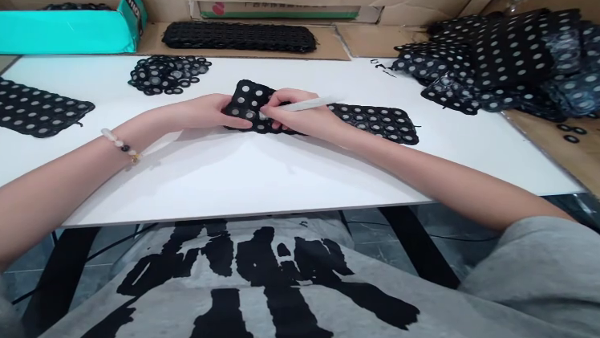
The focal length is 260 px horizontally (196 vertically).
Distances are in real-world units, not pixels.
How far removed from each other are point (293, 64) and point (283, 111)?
0.246 meters

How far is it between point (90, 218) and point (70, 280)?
0.162 metres

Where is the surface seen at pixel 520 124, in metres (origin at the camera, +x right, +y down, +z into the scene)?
(0.358, -0.102, 0.475)

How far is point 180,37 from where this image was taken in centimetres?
43.9

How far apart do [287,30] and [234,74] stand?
0.665 ft

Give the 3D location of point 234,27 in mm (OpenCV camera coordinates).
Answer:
(-137, -398, 480)

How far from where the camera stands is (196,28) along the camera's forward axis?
0.462 meters

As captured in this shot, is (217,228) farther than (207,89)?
No

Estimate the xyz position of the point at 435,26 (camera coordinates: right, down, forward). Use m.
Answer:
(0.325, -0.458, 0.614)

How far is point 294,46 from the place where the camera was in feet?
1.601

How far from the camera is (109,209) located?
0.898 feet

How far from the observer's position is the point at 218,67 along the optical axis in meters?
0.446

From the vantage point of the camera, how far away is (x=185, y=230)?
0.349 m

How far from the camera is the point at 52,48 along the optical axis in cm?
37.4

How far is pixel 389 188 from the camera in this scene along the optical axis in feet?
1.177

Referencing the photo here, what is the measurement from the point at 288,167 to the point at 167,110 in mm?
178

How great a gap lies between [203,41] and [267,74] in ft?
0.525

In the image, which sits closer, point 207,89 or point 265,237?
point 265,237

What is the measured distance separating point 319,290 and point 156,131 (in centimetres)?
25.2

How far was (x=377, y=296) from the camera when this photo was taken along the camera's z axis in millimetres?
245
